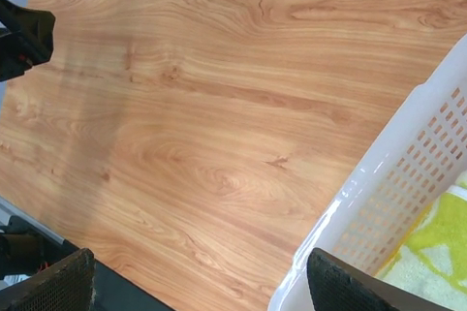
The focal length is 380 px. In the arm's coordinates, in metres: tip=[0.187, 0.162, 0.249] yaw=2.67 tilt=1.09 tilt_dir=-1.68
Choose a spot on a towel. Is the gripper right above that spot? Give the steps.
Towel: at (456, 261)
Where the gripper would land: (346, 253)
Offset right in the image ≈ 0.085 m
Offset up in the image ≈ -0.005 m
Image right, in the arm's axes = (cos(yaw), sin(yaw)) = (cos(2.67), sin(2.67)) = (-0.891, 0.454)
Image up, in the arm's axes = (-sin(yaw), cos(yaw)) = (-0.454, -0.891)
Move = offset right × image right + offset up × image up = 0.085 × (-0.891, 0.454) + (-0.005) × (-0.454, -0.891) = (-0.073, 0.043) m
Goal = tip + move = (0.187, 0.162) + (-0.073, 0.043) = (0.114, 0.205) m
Distance to move = √((-0.073)² + 0.043²) = 0.085 m
Lined up (within 0.02 m)? 0.085 ≥ 0.02, so no
